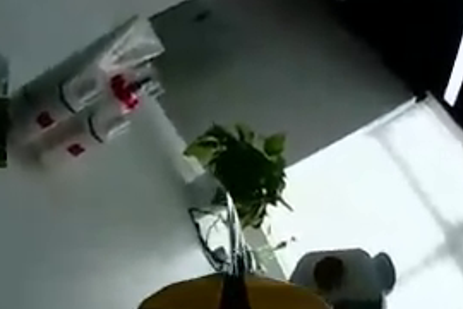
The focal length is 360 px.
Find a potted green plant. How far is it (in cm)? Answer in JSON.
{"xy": [246, 162], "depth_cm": 116.5}
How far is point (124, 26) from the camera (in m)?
0.343
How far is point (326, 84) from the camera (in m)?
2.964
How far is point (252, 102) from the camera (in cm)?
296.9
